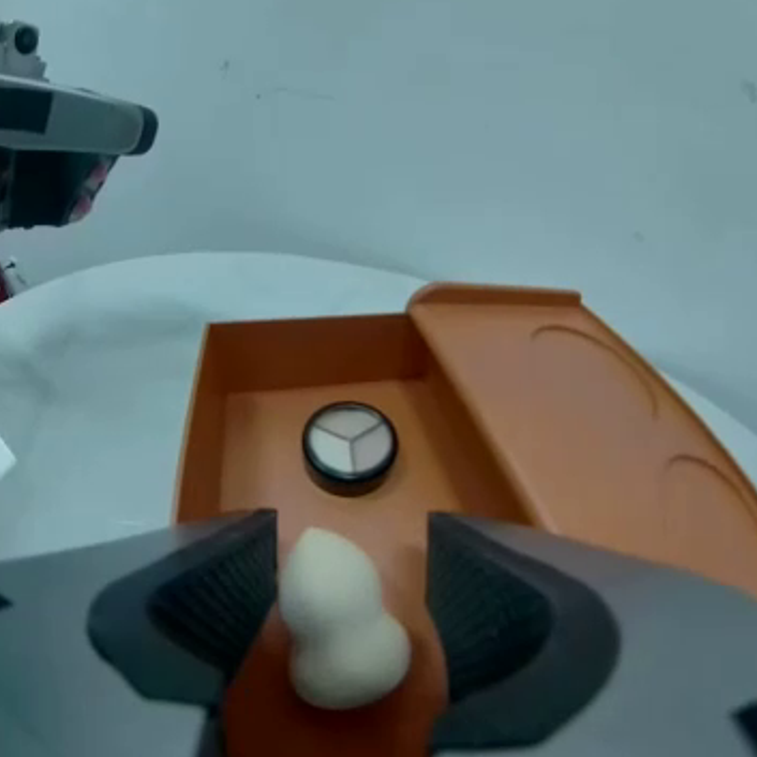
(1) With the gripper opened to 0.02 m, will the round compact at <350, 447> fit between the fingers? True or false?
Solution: false
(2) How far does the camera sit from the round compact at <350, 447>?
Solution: From the lens, the round compact at <350, 447> is about 16.0 cm away.
